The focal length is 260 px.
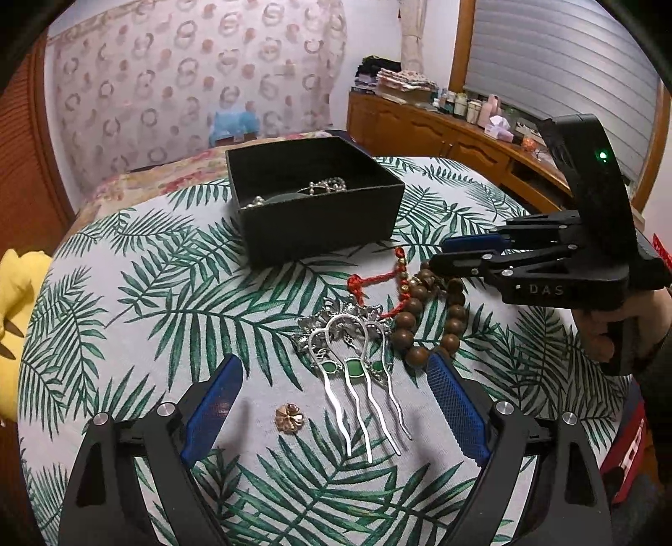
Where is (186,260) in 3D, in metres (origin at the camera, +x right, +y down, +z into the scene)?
(-0.128, -0.022, 0.194)

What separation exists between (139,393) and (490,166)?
4.700 ft

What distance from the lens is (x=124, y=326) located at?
5.69 inches

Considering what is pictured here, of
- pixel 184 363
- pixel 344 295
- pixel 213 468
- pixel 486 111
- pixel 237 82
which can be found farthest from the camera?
pixel 237 82

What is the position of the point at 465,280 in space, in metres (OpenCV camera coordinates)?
(0.113, -0.005, 0.205)

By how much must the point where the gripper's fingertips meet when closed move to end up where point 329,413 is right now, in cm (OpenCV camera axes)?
(-0.3, 3.5, -0.2)

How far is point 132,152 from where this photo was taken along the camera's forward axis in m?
1.29

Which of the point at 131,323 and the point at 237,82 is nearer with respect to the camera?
the point at 131,323

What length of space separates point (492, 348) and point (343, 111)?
7.672 feet

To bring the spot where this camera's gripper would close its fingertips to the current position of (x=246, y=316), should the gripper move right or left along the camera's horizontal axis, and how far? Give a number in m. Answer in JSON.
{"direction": "left", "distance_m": 0.059}

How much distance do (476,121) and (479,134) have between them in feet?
1.17

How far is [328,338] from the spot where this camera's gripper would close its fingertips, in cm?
1.8

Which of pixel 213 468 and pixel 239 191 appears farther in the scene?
pixel 239 191

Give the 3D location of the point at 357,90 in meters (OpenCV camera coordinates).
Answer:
(0.185, -1.660, 1.726)

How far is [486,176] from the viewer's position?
1.07 meters

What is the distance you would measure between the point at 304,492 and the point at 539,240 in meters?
0.23

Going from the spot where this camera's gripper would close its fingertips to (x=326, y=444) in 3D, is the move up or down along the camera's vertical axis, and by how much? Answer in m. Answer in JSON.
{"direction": "down", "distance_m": 0.048}

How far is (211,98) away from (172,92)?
0.32 metres

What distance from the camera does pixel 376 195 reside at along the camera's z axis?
0.602 feet

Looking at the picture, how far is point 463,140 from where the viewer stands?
3.629 ft

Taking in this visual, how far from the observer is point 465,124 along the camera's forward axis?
1.15 m

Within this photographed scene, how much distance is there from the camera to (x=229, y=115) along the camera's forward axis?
59.67 inches

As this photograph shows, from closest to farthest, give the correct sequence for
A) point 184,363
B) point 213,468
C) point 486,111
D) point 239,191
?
point 213,468
point 184,363
point 239,191
point 486,111

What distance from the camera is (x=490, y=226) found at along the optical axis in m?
0.27

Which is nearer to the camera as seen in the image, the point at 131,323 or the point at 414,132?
the point at 131,323

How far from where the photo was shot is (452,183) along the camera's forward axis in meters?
0.34

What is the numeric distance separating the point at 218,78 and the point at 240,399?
6.883 ft
